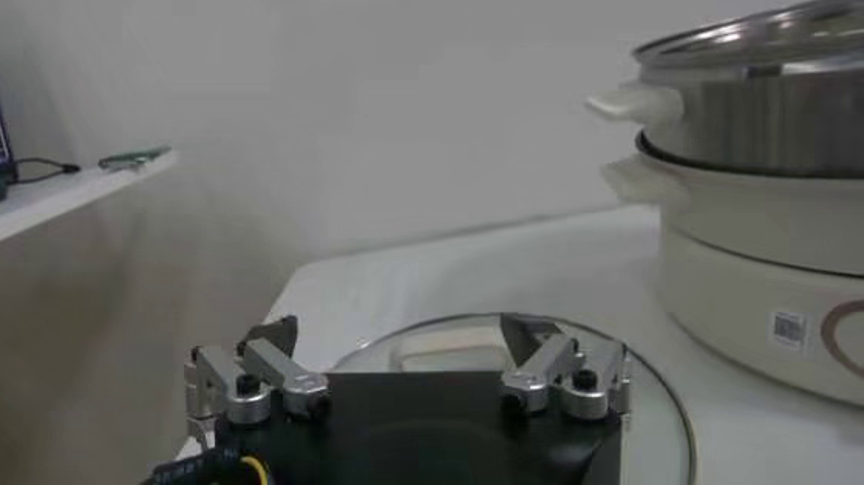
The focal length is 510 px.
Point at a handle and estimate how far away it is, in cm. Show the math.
Position in the image: (639, 102)
Edge pixels: (593, 96), (683, 111)
Span in the image = sqrt((683 - 593)^2 + (111 - 96)^2) = 91 px
Physical span: about 6.4 cm
Depth = focal length * physical span / span in the image = 510 * 6.4 / 91 = 35.9 cm
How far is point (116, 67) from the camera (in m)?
0.72
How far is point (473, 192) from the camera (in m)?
0.70
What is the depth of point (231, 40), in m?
0.69
